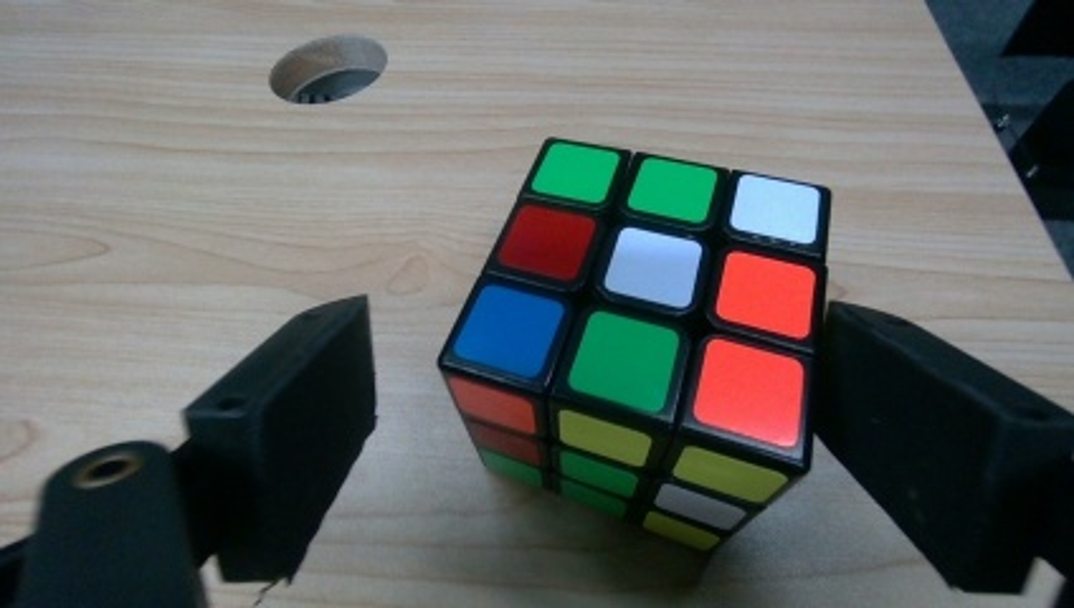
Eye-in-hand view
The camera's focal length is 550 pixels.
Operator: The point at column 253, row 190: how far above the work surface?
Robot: 0 millimeters
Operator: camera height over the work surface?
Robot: 130 millimeters
